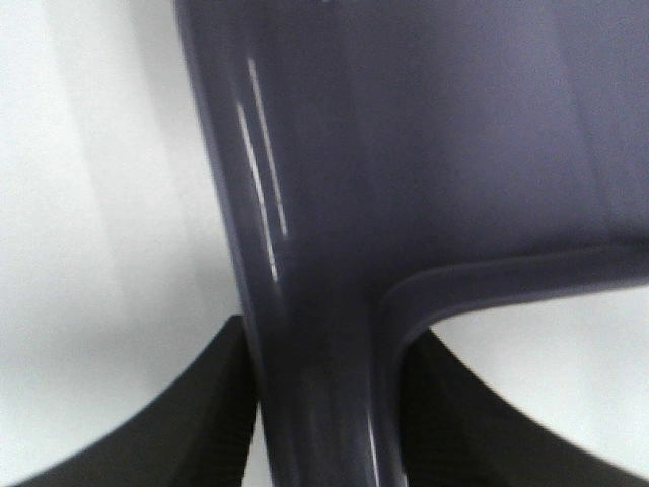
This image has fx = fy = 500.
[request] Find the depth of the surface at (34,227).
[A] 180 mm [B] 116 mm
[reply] [B] 116 mm
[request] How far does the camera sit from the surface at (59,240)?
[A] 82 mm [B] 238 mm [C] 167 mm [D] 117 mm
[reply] [D] 117 mm
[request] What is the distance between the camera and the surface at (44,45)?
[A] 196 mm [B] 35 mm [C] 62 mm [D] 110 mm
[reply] [D] 110 mm
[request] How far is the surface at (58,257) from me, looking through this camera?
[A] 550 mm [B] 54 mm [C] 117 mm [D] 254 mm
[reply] [C] 117 mm
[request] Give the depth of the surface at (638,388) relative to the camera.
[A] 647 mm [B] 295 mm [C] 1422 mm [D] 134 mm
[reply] [D] 134 mm
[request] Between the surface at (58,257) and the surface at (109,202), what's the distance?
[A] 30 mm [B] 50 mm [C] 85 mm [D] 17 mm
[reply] [D] 17 mm
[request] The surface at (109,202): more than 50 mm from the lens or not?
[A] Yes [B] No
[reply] [A] Yes
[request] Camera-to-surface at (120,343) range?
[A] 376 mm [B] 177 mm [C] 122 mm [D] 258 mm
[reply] [C] 122 mm
